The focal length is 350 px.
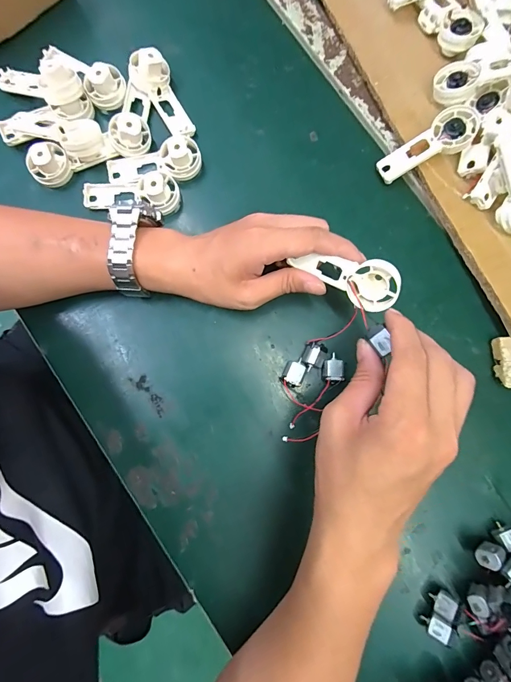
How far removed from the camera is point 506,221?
323 mm

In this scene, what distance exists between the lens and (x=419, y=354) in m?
0.212

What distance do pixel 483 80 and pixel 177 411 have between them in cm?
43.0

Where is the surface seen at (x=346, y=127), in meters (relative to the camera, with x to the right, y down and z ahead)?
(0.094, -0.220, 0.362)

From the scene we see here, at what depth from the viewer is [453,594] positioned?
31.3cm

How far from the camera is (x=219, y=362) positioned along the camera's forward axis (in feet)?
1.124

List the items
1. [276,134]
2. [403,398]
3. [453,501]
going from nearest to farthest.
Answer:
[403,398] < [453,501] < [276,134]

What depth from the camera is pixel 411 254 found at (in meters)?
0.358

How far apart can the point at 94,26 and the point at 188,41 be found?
0.314 ft

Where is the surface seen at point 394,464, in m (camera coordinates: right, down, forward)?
(0.078, 0.070, 0.198)

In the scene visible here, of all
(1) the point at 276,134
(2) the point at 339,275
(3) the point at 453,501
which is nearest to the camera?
(2) the point at 339,275

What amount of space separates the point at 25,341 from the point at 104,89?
13.90 inches

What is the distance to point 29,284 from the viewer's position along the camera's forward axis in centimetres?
30.5

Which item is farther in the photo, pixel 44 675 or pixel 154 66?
pixel 154 66

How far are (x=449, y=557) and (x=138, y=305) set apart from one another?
1.238ft

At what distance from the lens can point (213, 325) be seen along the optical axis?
344mm

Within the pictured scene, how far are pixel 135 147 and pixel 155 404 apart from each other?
10.02 inches

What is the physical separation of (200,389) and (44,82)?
0.325 metres

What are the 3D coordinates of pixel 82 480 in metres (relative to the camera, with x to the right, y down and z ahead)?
(-0.182, 0.147, 0.369)

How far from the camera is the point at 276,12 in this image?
15.01 inches

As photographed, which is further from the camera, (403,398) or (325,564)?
(325,564)

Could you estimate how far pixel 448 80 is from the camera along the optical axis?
1.133ft

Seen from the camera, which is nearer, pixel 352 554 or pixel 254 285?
pixel 352 554
